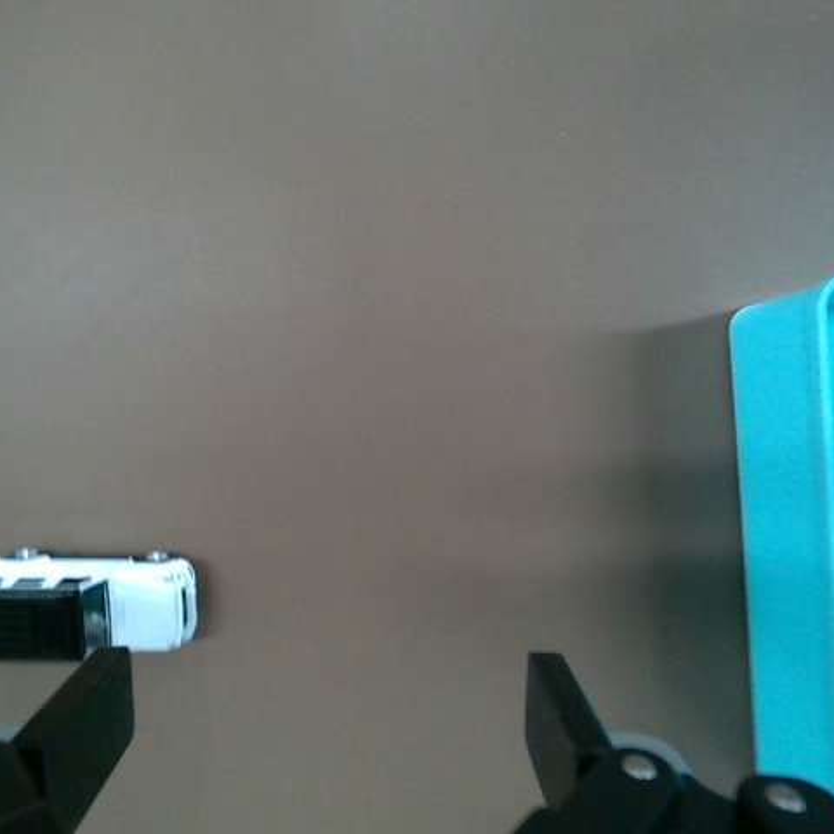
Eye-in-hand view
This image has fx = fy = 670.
Approach-axis distance from fingertips to the turquoise bin at 833,725, please. -> Close to 0.128 m.
Must the jaws be moved left so they line up with the turquoise bin at 833,725? -> no
In the robot's wrist image, does the tool tip move up or down to aim at the turquoise bin at 833,725? -> Down, in the image.
